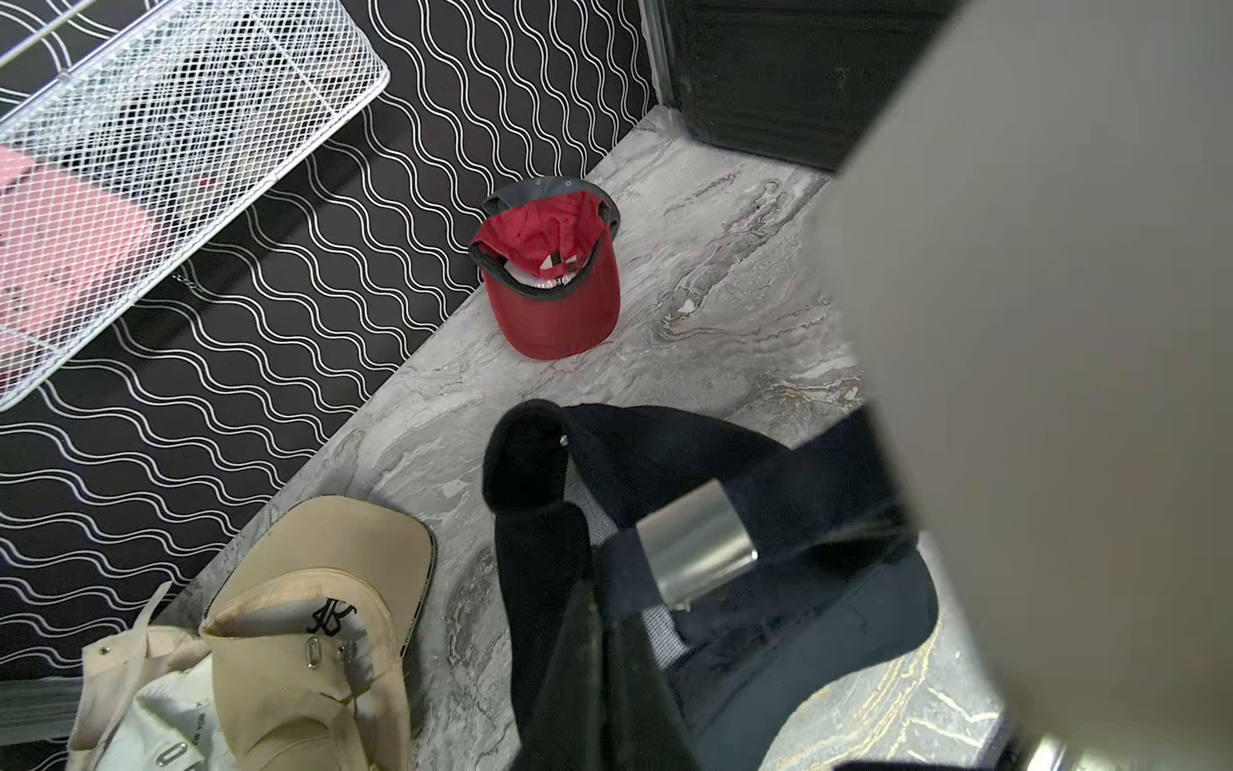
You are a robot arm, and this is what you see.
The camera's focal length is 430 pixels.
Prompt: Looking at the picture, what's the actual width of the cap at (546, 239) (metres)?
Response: about 0.170 m

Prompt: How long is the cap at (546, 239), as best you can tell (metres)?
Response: about 0.268 m

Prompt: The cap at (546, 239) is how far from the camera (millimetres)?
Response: about 606 mm

